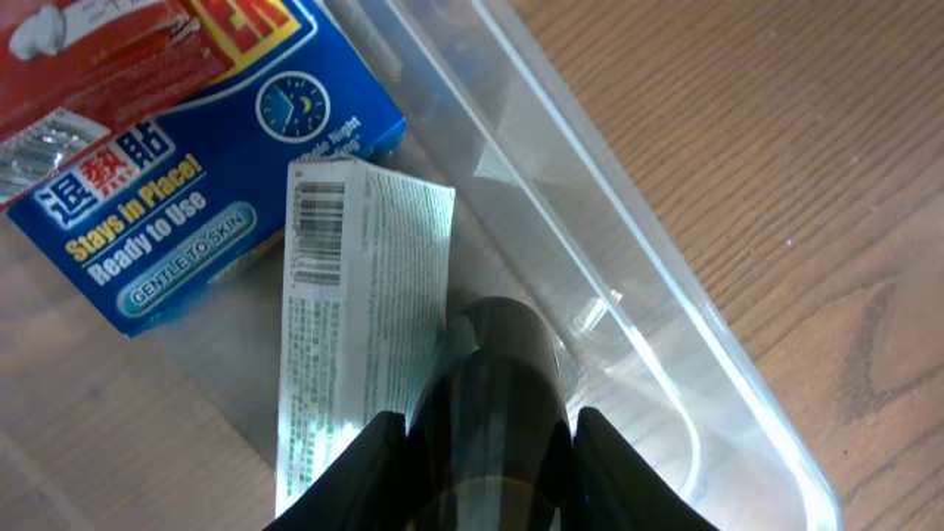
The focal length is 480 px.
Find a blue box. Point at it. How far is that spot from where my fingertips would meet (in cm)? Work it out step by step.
Where the fingertips would meet: at (471, 435), depth ≈ 9.5 cm
Blue box: at (165, 205), depth ≈ 13.1 cm
Ahead = object depth − fingertip depth = 13.1 − 9.5 = 3.6 cm
Right of the fingertips ≈ -8.4 cm
Down from the fingertips ≈ -5.0 cm
Total distance = √(ahead² + right² + down²) = √(3.6² + (-8.4)² + (-5.0)²) = 10.4 cm
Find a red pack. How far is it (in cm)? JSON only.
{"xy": [103, 58], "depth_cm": 10.0}
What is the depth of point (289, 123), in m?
0.137
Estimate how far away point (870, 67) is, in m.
0.202
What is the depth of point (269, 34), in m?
0.135
